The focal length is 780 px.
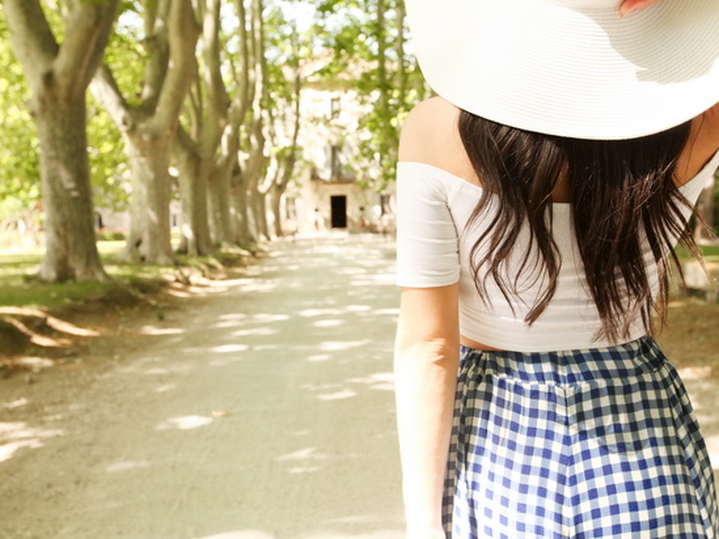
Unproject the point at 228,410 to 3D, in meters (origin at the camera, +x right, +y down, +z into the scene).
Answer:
(-1.07, 1.15, 6.37)

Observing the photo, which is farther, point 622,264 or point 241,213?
point 241,213

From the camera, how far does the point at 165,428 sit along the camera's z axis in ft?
19.2

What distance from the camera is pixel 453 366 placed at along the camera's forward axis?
144 cm

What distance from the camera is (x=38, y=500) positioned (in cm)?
444

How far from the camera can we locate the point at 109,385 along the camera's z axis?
7.34 metres

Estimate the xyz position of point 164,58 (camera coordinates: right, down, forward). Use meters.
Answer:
(-4.21, -4.56, 16.72)

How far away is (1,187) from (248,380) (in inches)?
1076

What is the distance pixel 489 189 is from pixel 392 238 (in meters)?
42.5

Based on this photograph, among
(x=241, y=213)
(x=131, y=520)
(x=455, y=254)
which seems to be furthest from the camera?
(x=241, y=213)

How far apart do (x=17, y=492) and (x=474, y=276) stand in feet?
13.3

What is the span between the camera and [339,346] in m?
9.28

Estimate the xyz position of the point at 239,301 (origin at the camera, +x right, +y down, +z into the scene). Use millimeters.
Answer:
(-2174, 578, 14028)

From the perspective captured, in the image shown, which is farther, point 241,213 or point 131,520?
point 241,213

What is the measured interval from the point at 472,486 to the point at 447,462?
2.5 inches

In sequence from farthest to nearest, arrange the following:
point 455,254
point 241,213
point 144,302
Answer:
point 241,213, point 144,302, point 455,254

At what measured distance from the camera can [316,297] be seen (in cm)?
1448

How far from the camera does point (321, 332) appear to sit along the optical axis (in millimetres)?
10266

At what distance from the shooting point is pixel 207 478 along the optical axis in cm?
475

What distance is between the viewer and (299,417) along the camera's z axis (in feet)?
20.0

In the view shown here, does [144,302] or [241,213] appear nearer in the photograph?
[144,302]

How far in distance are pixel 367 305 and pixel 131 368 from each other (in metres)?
5.68

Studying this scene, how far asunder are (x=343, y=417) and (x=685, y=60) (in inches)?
201
